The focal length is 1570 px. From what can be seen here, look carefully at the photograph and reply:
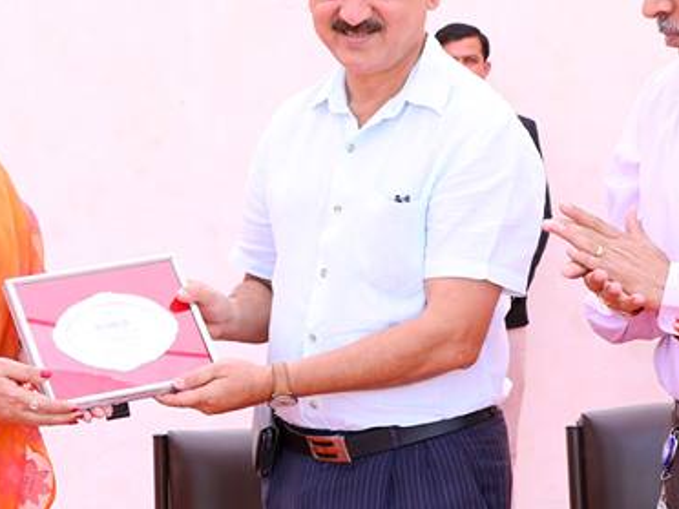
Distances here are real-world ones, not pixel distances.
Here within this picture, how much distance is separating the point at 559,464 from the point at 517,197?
117 inches

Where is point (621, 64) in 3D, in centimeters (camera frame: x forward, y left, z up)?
(511, -88, 60)

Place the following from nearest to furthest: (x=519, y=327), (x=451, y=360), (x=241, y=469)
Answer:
1. (x=451, y=360)
2. (x=241, y=469)
3. (x=519, y=327)

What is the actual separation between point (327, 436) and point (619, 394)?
3019 millimetres

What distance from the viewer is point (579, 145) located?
5.13 m

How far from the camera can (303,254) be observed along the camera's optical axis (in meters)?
2.38

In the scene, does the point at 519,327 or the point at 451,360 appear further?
the point at 519,327

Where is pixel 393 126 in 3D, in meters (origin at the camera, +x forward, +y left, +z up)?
(2.34, -0.08, 0.19)

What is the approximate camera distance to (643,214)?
98.0 inches

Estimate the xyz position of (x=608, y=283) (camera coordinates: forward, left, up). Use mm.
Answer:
(2297, -375, -40)

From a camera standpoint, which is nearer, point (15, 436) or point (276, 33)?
point (15, 436)

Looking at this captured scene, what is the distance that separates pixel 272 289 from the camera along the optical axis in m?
2.58

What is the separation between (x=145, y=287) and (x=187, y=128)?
2552mm

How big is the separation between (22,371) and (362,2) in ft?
2.37

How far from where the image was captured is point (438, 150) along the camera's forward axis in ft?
7.54

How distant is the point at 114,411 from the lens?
2284 millimetres

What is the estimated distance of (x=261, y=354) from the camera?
16.3 feet

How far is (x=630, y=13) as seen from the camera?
5081 mm

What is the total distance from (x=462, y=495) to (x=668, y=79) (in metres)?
0.73

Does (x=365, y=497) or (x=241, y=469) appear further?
(x=241, y=469)

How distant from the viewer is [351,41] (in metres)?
2.31

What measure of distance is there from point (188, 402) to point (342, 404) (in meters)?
0.22

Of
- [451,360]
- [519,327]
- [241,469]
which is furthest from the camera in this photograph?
[519,327]
